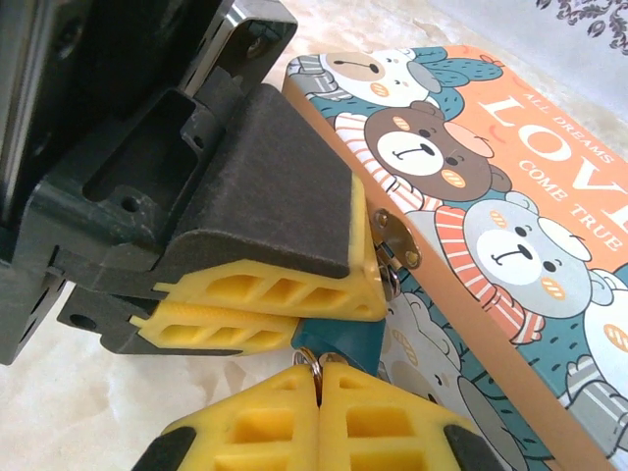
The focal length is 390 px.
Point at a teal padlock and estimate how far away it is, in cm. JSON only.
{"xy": [345, 340], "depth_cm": 10.0}
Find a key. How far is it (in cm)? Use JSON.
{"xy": [307, 359], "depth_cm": 9.6}
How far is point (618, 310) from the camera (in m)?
0.112
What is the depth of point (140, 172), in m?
0.068
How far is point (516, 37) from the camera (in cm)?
42.9
